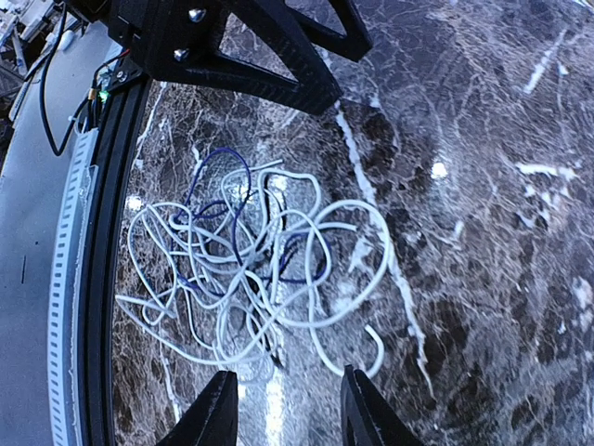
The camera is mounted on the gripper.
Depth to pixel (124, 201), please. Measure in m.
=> In camera coordinates, pixel (124, 201) has a depth of 0.260 meters.
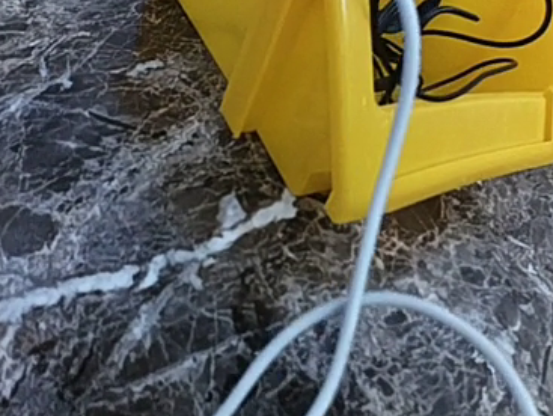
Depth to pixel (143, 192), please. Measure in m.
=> In camera coordinates, pixel (143, 192) has a depth of 0.146 meters.
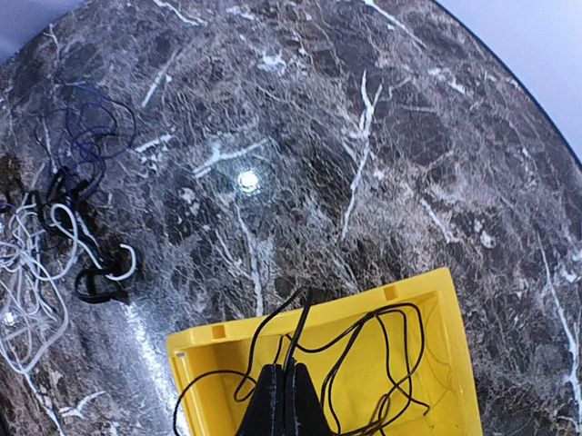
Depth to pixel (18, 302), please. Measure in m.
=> In camera coordinates, pixel (18, 302) has a depth of 0.243 meters.
